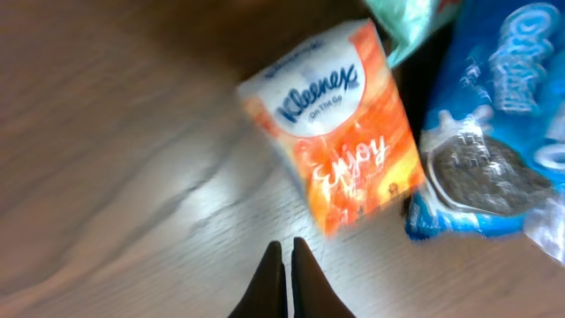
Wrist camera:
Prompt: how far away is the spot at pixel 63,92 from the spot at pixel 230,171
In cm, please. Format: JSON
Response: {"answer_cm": 7.4}

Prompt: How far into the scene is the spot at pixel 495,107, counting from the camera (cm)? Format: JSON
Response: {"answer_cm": 10.3}

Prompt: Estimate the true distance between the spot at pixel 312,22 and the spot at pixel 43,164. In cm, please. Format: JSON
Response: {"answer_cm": 12.7}

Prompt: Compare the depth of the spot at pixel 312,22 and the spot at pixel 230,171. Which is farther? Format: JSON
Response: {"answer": "spot at pixel 230,171"}

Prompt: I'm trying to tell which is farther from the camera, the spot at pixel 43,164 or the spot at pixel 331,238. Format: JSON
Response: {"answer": "spot at pixel 331,238"}

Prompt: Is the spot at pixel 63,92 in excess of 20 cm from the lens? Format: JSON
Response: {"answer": false}

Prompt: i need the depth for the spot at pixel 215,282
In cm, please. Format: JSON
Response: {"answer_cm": 16.5}

